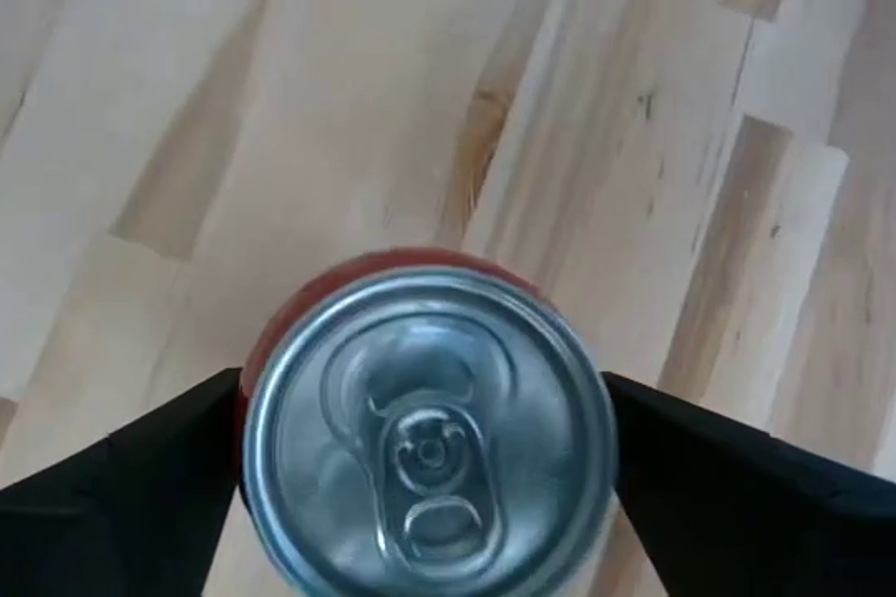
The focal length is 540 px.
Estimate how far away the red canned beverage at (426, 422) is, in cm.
8.1
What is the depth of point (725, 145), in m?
0.21
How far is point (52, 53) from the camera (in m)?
0.21
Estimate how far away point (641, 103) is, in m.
0.21
